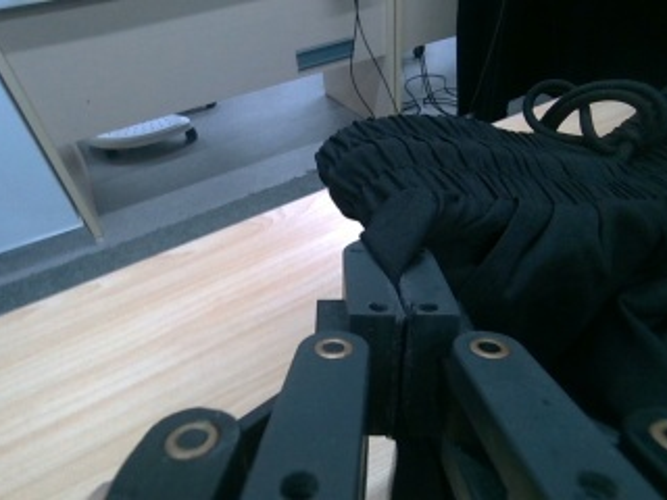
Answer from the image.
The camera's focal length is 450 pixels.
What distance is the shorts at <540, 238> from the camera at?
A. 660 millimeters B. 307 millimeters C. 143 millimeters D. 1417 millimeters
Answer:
C
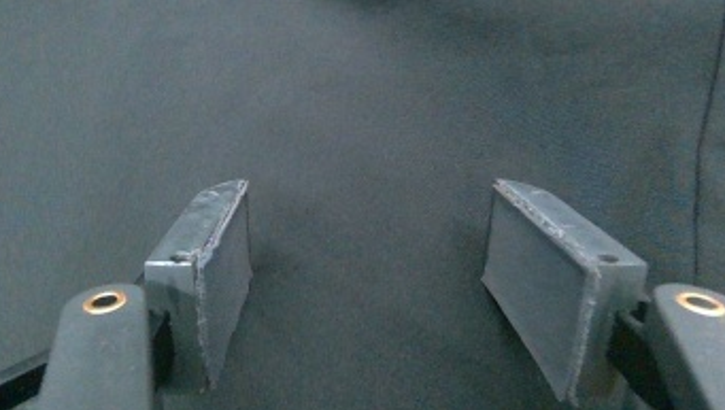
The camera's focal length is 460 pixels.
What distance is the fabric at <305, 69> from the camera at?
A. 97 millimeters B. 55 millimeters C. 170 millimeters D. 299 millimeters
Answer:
C
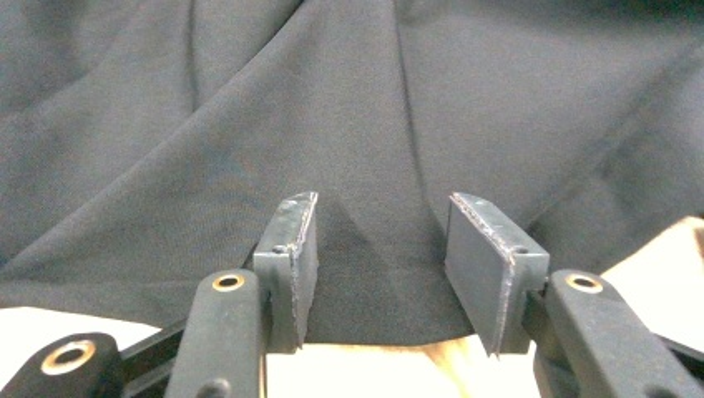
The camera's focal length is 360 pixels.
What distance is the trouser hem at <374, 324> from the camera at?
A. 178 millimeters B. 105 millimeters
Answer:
B
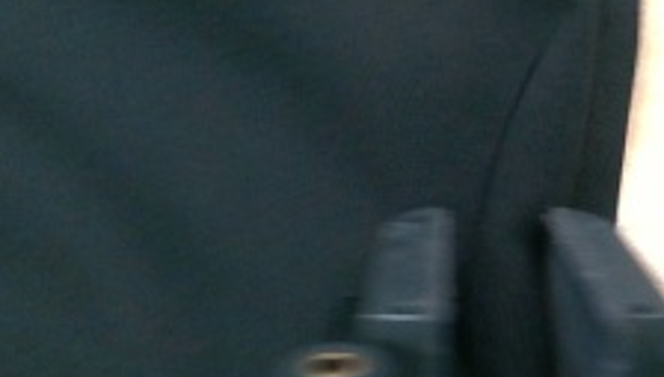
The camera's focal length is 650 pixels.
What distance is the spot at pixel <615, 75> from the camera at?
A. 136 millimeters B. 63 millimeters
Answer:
A
